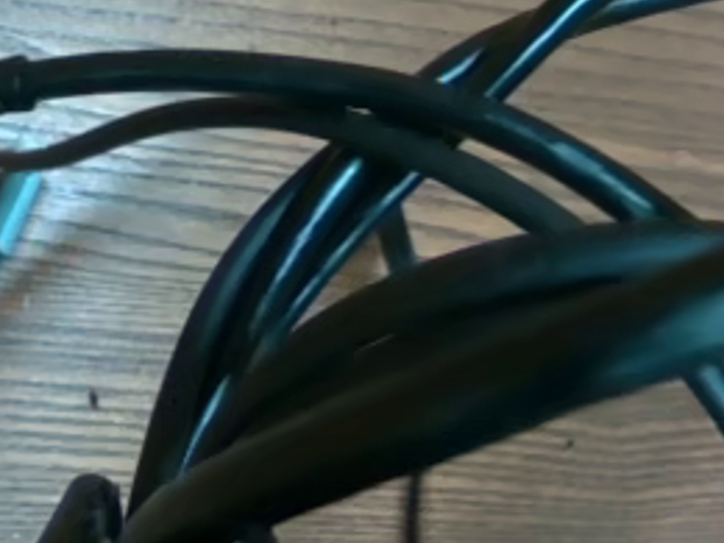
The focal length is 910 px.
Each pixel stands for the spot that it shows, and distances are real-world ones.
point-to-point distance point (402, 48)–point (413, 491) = 5.1 in
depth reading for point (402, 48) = 10.9 in
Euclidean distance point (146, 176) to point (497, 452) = 5.3 in
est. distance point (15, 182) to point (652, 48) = 8.8 in
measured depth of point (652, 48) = 12.9 in
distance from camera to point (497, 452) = 11.3 in
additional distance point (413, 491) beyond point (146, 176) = 1.5 in
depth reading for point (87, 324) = 8.8 in
